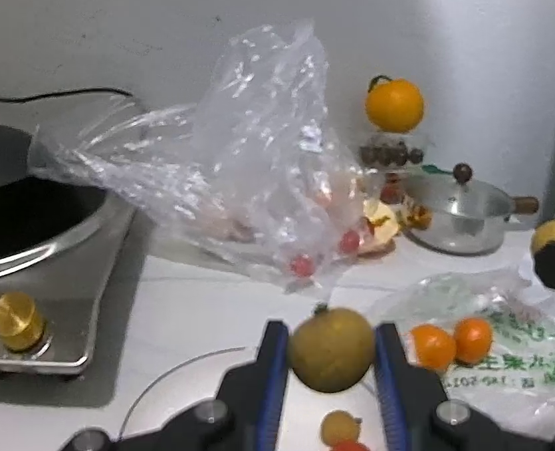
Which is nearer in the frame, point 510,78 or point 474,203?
point 474,203

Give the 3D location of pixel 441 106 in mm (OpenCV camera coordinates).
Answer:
(326, -242, 748)

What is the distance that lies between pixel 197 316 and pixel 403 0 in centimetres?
64.3

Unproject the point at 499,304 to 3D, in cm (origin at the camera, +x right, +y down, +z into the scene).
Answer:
(19.8, 7.1, 32.1)

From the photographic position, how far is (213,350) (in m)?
0.34

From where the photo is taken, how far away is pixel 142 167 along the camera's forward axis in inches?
18.12

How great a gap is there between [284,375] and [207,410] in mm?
28

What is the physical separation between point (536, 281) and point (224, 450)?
35.3cm

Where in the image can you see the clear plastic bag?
(251, 175)

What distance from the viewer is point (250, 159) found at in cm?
40.3

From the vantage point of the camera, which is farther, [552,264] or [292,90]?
[292,90]

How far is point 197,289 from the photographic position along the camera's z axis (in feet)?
1.42

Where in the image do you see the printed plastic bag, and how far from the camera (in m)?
(530, 370), 0.295 m

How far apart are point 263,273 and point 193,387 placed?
0.626 feet

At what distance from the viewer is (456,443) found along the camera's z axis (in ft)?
0.21

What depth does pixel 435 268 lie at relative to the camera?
47.2 centimetres

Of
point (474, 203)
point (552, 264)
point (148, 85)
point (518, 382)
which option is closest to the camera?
point (552, 264)

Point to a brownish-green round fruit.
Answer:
(331, 350)

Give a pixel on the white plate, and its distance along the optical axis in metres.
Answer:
[145, 402], 0.250 metres

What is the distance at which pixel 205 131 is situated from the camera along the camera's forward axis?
372 mm

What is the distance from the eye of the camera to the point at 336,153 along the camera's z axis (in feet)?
1.53
